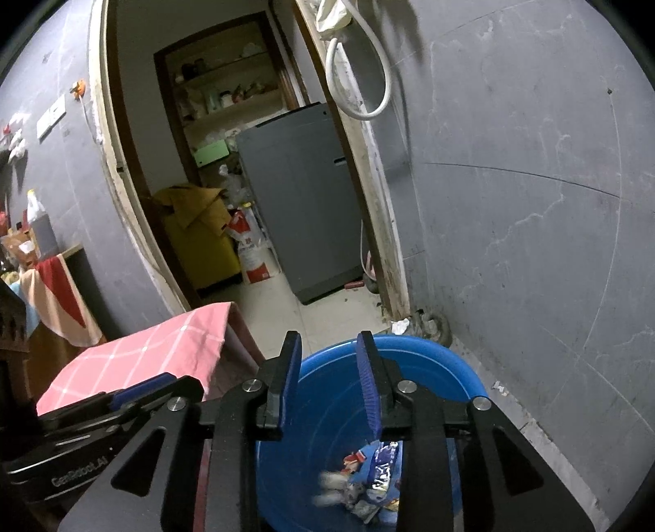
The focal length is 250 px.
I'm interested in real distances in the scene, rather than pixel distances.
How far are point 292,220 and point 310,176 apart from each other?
0.202 metres

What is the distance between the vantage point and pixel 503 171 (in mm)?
354

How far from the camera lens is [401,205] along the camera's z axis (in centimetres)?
72.6

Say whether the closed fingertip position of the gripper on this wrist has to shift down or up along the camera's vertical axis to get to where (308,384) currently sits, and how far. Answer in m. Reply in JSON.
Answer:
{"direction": "down", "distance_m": 0.115}

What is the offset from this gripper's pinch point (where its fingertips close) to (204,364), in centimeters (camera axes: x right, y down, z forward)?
(-14.6, 7.5, 13.6)

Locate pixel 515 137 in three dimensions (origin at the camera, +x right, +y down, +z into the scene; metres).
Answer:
(0.323, -0.229, 0.288)

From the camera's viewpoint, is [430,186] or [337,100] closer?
[337,100]

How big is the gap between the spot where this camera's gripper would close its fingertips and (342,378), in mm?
241

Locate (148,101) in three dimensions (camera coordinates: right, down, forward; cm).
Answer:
(-135.3, -131.0, 122.0)

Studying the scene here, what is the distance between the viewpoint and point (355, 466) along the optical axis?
375 millimetres

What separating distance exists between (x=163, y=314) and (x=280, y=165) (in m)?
0.712

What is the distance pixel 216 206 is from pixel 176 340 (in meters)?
1.368

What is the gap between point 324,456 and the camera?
0.339m

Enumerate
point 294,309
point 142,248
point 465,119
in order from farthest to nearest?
point 294,309, point 142,248, point 465,119

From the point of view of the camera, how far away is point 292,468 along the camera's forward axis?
269 millimetres

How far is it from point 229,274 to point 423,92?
155.5 cm

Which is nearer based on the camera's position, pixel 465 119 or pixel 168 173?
pixel 465 119

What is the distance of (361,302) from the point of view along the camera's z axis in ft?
3.671

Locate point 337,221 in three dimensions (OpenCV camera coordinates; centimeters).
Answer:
(5.4, -22.4, 109.7)

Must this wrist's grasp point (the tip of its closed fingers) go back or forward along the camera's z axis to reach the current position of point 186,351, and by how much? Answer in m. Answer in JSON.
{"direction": "forward", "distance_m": 0.143}

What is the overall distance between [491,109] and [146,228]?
909 mm

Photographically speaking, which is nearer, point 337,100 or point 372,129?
point 337,100

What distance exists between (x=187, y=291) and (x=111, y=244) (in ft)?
1.056

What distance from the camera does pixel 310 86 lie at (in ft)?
4.156

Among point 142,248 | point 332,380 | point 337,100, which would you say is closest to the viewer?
point 332,380

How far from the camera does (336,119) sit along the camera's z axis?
26.76 inches

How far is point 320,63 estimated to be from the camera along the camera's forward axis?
574mm
